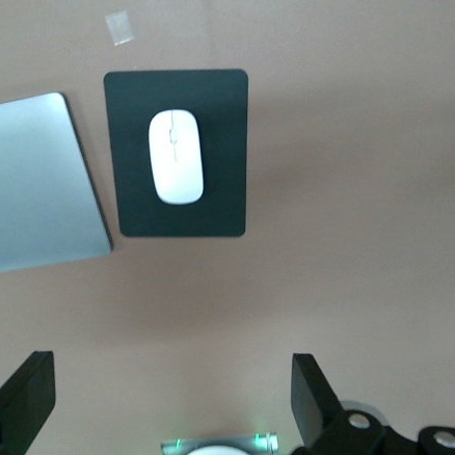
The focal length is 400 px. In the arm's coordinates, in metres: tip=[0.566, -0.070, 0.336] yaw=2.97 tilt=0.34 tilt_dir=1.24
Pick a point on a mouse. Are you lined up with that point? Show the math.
Mouse: pixel (176, 157)
Going straight down, the gripper lands at: (205, 143)
Error right in the image ≈ -0.033 m
Error up in the image ≈ -0.012 m
Image right, in the arm's axes = (cos(yaw), sin(yaw)) = (cos(2.97), sin(2.97)) = (-0.985, 0.171)
Image up, in the arm's axes = (-sin(yaw), cos(yaw)) = (-0.171, -0.985)
Move = error right * image right + error up * image up = -0.033 * (-0.985, 0.171) + (-0.012) * (-0.171, -0.985) = (0.035, 0.006) m
New position = tip + move = (0.566, -0.070) + (0.035, 0.006) = (0.601, -0.064) m
Distance to move = sqrt(0.035^2 + 0.006^2) = 0.036 m
Lined up (within 0.02 m)? 0.036 >= 0.02, so no
